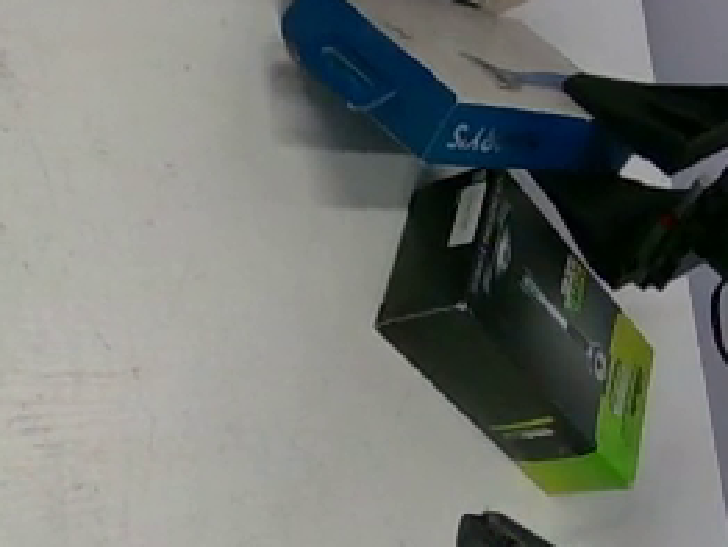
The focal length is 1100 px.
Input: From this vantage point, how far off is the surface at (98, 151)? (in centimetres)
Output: around 45.0cm
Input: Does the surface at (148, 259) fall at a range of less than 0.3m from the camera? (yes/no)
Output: no
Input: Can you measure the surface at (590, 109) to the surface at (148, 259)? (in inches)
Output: around 10.1in
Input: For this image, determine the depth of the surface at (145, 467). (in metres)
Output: around 0.432m
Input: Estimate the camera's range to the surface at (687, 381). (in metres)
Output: around 0.854m
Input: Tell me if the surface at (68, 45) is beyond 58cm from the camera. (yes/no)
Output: no
